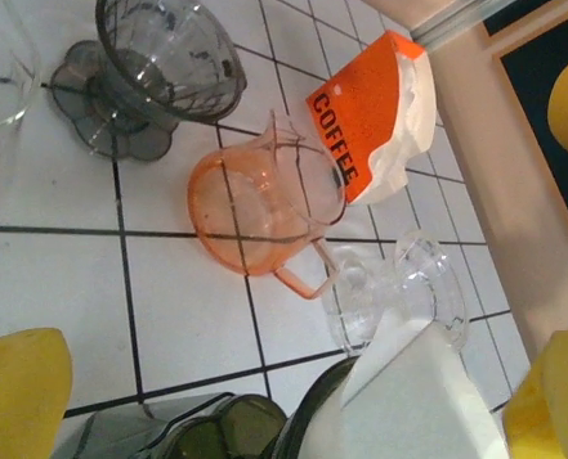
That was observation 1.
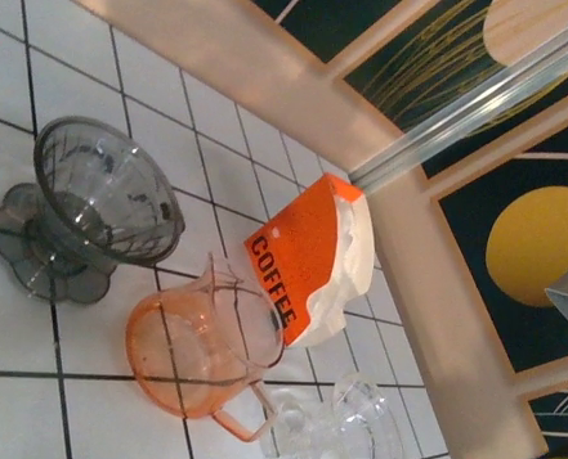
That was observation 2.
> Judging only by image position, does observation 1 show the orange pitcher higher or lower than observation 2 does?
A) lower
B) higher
B) higher
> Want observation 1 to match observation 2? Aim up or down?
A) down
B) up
B) up
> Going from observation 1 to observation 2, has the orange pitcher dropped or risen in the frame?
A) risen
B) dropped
B) dropped
